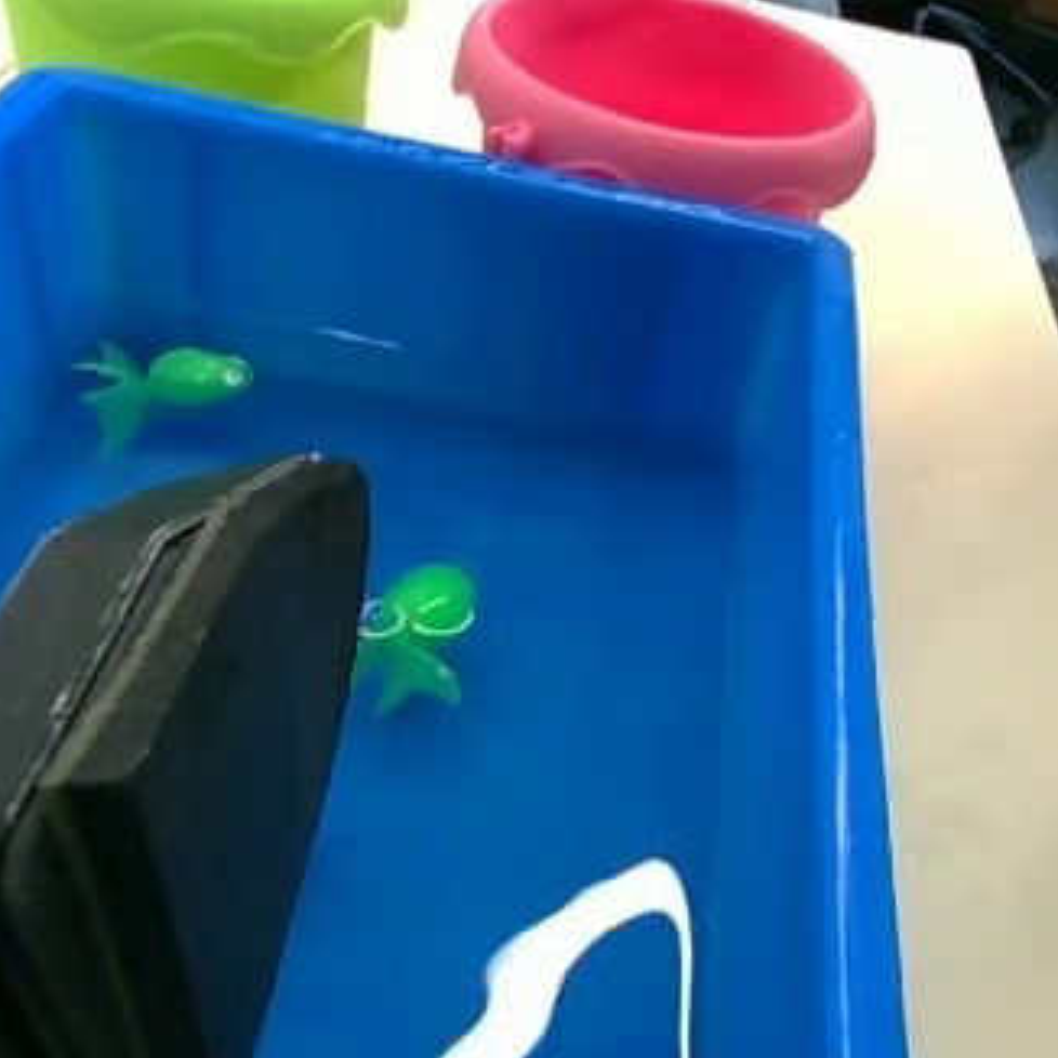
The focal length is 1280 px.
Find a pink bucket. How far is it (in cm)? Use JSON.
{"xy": [624, 82], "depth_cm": 39.2}
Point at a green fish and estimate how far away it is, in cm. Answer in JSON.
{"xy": [430, 608], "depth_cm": 25.3}
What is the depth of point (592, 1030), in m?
0.208
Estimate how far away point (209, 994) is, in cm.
6.7
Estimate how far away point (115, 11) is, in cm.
30.4
